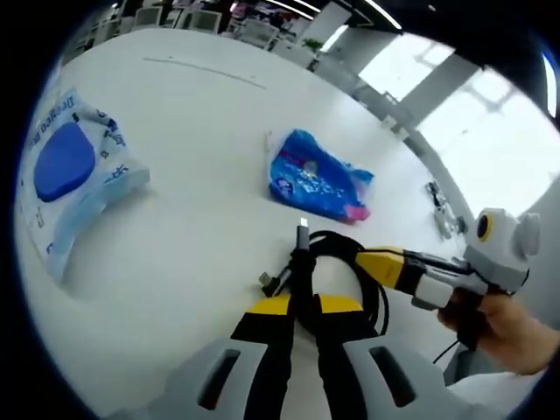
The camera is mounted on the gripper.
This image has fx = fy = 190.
Q1. Give the pixel coordinates of the white table.
A1. (202, 114)

Q2. Point to a blue tissue pack.
A2. (317, 179)

